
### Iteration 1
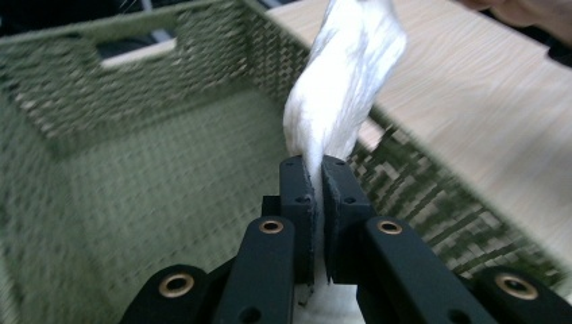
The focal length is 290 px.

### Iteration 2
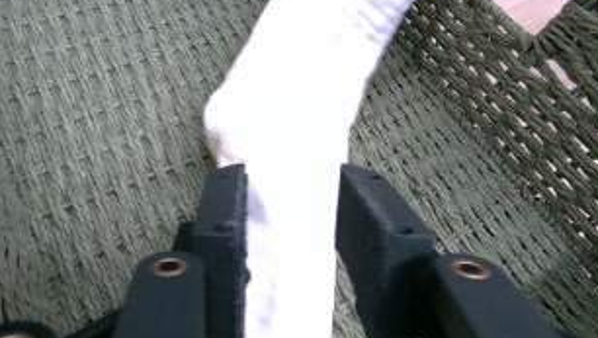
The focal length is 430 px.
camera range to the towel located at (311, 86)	20.4 cm
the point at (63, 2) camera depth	26.0 cm
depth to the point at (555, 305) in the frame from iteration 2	23.7 cm
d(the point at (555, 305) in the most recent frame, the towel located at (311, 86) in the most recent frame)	17.4 cm
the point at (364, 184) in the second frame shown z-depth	9.7 cm
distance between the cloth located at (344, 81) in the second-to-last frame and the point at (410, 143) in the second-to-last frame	12.8 cm
